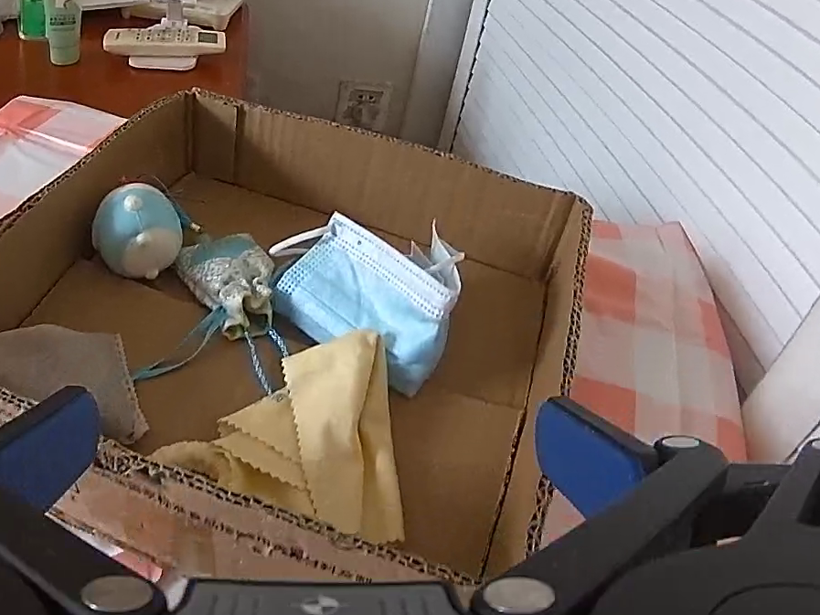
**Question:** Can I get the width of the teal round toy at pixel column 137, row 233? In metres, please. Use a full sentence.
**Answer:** Width-wise, the teal round toy at pixel column 137, row 233 comes in at 0.046 m.

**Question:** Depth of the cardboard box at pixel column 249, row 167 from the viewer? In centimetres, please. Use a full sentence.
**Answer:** In camera coordinates, the cardboard box at pixel column 249, row 167 has a depth of 43.0 cm.

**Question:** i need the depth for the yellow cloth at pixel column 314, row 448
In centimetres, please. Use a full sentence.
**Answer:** From the viewpoint of this photo, the yellow cloth at pixel column 314, row 448 is 26.4 cm away.

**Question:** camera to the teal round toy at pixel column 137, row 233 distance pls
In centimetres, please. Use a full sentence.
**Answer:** The depth of the teal round toy at pixel column 137, row 233 is 32.9 cm.

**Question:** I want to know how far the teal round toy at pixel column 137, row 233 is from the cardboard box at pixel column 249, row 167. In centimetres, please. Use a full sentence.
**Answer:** distance from the teal round toy at pixel column 137, row 233 to the cardboard box at pixel column 249, row 167 is roughly 11.8 cm

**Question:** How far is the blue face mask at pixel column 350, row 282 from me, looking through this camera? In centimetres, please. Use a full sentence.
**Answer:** Measured from the camera, the blue face mask at pixel column 350, row 282 is 32.6 cm away.

